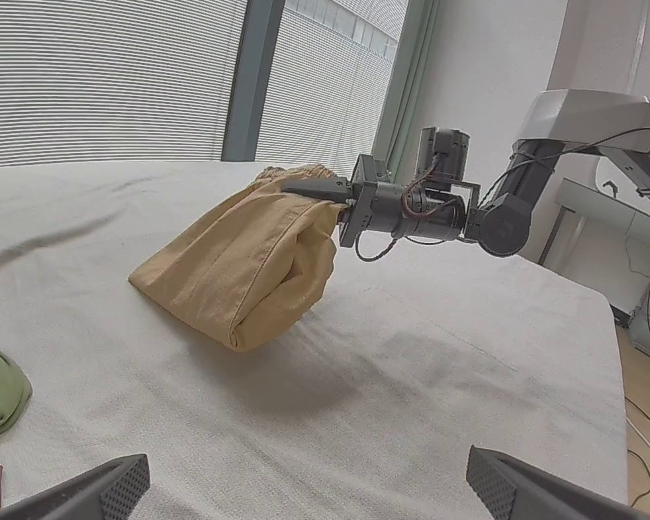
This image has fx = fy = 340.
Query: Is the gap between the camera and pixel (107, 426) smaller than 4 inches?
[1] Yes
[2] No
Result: 2
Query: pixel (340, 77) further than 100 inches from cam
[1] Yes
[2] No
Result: 2
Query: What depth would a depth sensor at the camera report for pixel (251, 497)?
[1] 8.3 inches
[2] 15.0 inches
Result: 1
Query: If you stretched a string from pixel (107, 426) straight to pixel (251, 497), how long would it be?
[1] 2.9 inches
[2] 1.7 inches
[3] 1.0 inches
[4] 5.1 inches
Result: 4
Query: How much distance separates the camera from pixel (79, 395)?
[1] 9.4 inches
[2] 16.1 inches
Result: 1
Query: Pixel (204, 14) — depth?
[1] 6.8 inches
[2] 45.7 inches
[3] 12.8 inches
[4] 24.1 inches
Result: 2
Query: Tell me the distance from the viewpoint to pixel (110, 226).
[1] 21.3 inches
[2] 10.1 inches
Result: 1
